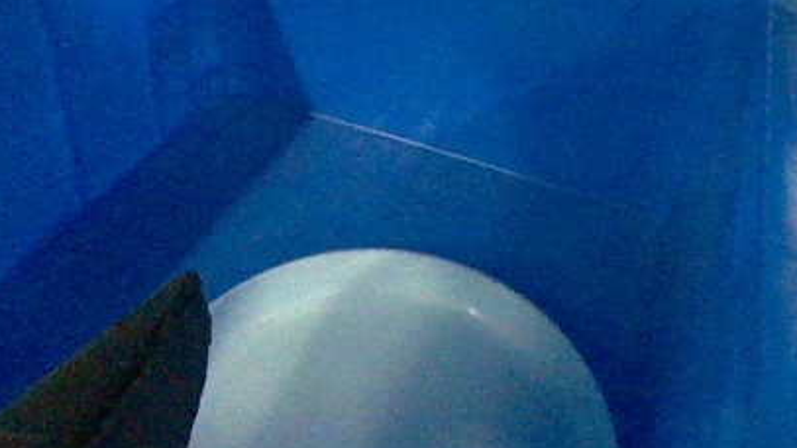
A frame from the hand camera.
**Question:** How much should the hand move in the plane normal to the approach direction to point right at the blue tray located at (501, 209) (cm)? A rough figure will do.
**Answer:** It's 1 centimeter right and 20 centimeters down in the gripper's frame.

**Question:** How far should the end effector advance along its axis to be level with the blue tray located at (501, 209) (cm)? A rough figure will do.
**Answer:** Estimated 30 centimeters.

